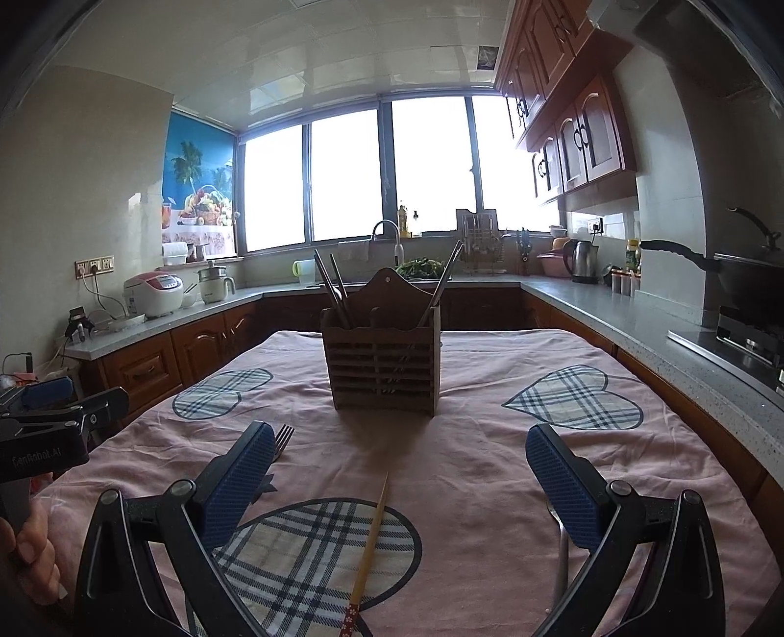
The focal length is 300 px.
### Range to the wooden chopstick at (371, 534)? Report lengths in inches. Digits only.
7.7

### Before I do anything, I need to know how wide the slatted wooden utensil holder at (382, 363) is. Report lengths in inches. Digits only.
5.8

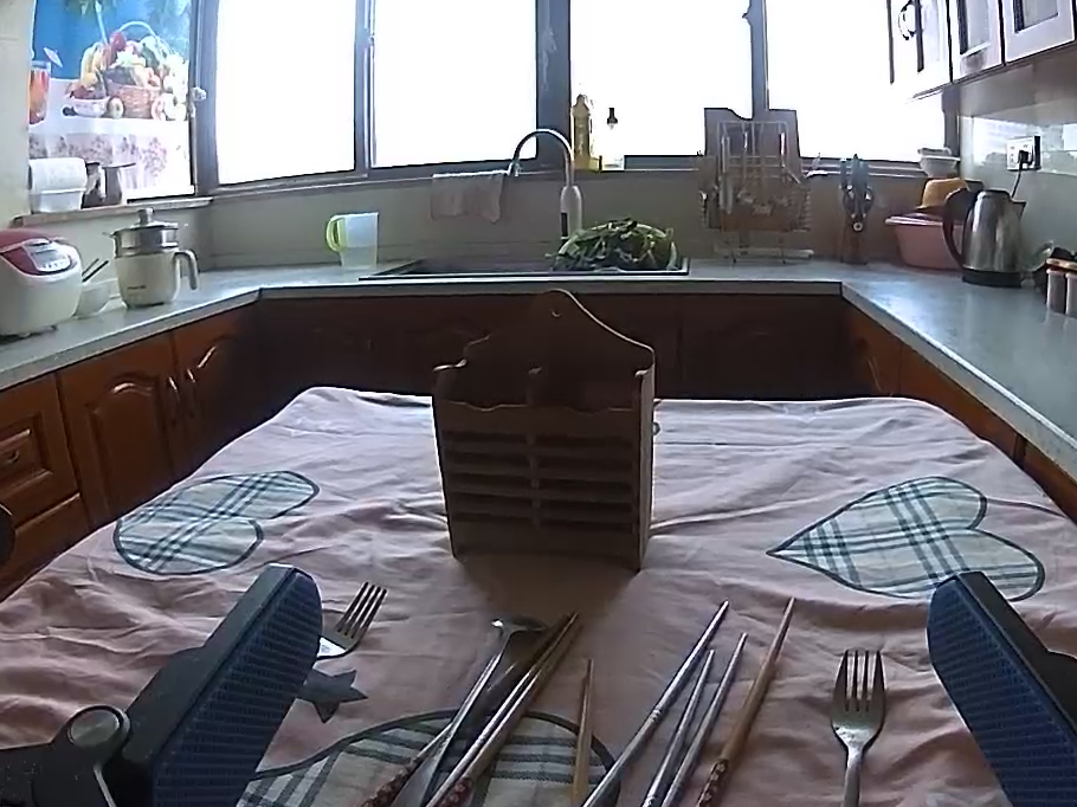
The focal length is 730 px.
### Range to the wooden slatted utensil holder at (547, 467)? Report lengths in inches. Digits only.
19.2

### Before I do anything, I need to know how wide the wooden slatted utensil holder at (547, 467) is. Report lengths in inches. Digits only.
5.9

